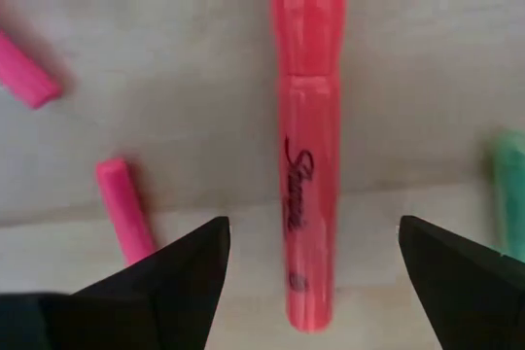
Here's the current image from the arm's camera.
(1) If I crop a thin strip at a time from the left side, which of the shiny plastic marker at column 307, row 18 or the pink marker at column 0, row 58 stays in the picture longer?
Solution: the shiny plastic marker
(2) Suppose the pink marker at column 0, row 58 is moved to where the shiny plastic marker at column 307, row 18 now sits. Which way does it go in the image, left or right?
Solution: right
